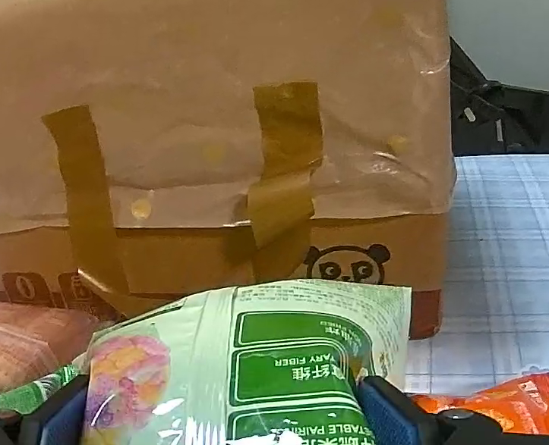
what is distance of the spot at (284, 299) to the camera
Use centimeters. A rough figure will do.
approximately 15 centimeters
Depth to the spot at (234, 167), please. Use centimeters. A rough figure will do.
approximately 27 centimeters
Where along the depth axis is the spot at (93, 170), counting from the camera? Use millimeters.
approximately 283 millimeters
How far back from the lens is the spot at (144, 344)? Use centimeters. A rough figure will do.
approximately 13 centimeters
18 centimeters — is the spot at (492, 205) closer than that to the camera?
no
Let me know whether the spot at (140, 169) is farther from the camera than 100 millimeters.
yes
